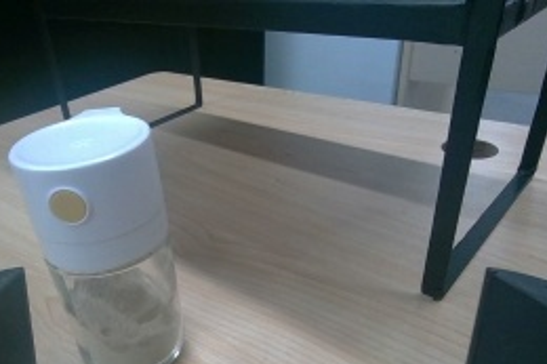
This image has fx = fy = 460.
Query: Work out how far the white plastic flip-top lid is from the camera's viewpoint.
a) 45.6 cm b) 20.0 cm c) 68.9 cm d) 30.2 cm
Result: b
Query: Before the grasp: does the white plastic flip-top lid fit within a 5 cm grip aperture?
a) Yes b) No
Result: b
